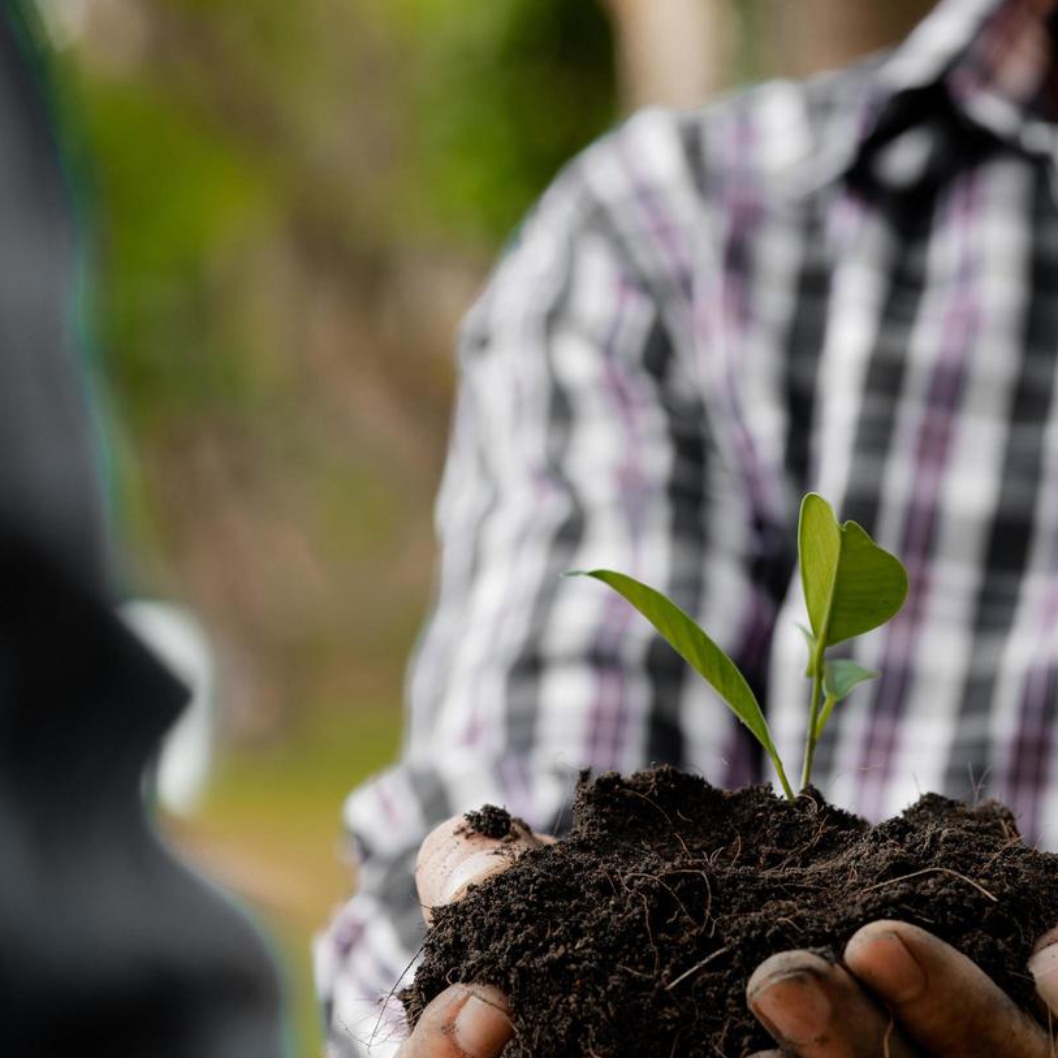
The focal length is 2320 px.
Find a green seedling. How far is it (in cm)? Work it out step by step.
Position in the image: (832, 618)
Edges: (695, 668), (905, 569)
Apparent size = sqrt((905 - 695)^2 + (668 - 569)^2) = 232 px
True size ≈ 5.0 cm
Distance = focal length * true size / apparent size = 2320 * 5.0 / 232 = 50.0 cm
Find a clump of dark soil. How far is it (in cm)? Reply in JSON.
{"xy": [724, 911], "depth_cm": 46.2}
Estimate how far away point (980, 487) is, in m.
0.715
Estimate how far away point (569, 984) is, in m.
0.451
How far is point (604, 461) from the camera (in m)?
0.721
